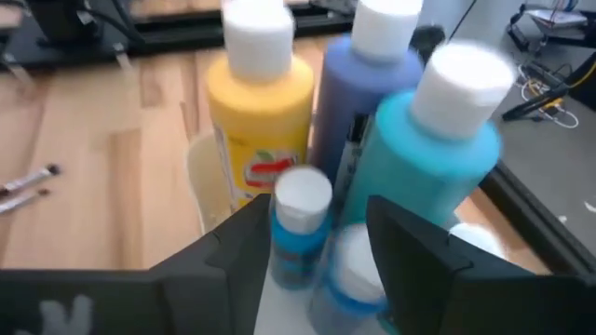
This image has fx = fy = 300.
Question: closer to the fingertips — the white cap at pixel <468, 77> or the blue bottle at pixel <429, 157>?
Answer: The blue bottle

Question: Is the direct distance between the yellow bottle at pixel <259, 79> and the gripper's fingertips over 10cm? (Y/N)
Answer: N

